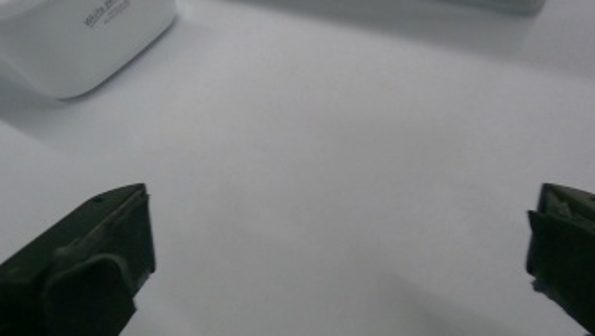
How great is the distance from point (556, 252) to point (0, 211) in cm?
22.4

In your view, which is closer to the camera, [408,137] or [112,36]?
[408,137]

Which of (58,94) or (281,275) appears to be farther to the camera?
(58,94)

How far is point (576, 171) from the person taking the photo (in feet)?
0.491

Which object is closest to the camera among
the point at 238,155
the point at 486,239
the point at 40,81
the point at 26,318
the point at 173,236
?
the point at 26,318

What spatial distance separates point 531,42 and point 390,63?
0.071 metres

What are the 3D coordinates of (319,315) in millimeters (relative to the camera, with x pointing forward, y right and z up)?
(135, 8, -51)

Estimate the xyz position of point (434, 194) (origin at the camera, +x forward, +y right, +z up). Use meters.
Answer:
(0.154, 0.055, -0.011)

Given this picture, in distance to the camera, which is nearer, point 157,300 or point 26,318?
point 26,318

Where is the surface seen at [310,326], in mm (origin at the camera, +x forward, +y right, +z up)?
(133, 4, -54)

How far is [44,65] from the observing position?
0.207 meters

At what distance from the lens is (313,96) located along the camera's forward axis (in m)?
0.200

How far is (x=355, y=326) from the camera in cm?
13.0

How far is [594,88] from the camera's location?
0.562ft

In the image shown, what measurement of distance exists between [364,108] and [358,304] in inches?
3.70

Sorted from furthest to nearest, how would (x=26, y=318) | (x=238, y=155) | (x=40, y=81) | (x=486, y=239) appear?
(x=40, y=81) → (x=238, y=155) → (x=486, y=239) → (x=26, y=318)

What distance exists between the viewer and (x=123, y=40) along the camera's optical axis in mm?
230

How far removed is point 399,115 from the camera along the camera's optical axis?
0.597 ft

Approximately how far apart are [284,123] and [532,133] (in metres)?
0.110

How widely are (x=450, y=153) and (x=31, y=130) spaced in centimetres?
22.3

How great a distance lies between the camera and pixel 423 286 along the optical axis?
0.134 meters

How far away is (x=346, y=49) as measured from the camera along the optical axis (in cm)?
21.8

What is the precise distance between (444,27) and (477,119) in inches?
2.72
